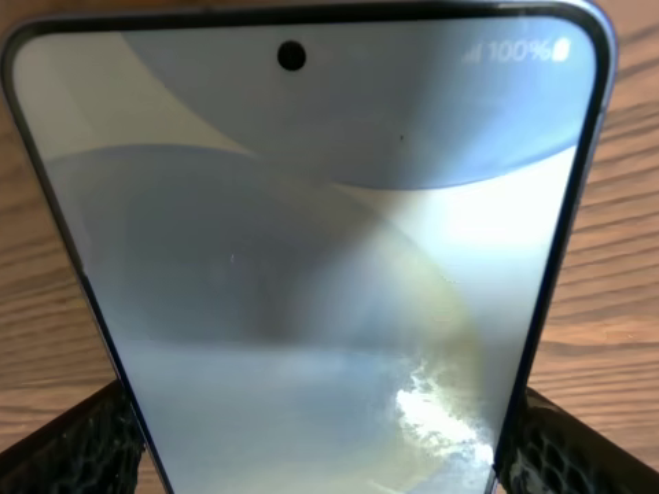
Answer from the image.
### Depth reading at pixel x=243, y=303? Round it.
About 7cm.

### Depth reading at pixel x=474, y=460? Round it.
About 9cm.

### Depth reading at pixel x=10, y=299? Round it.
About 15cm.

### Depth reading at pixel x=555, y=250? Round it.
About 7cm.

